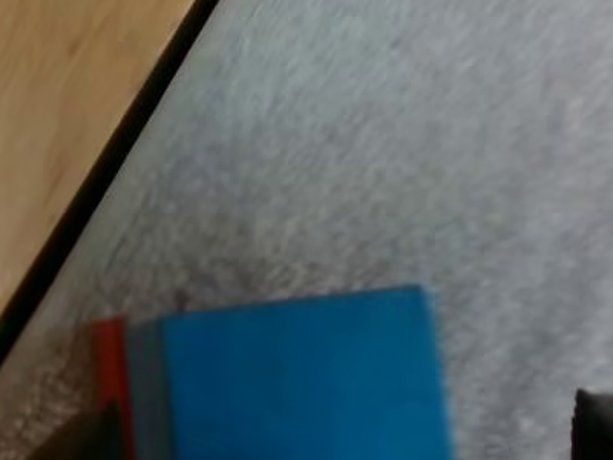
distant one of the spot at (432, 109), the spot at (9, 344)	spot at (432, 109)
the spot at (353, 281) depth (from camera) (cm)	21
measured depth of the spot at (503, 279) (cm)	22
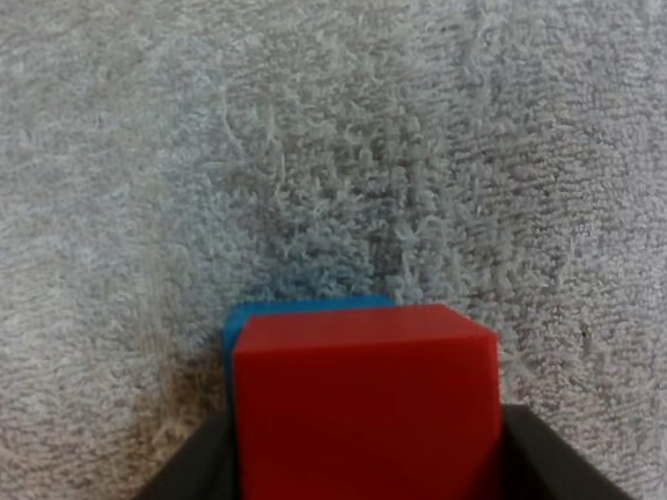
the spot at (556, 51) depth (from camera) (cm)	18
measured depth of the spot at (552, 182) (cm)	18
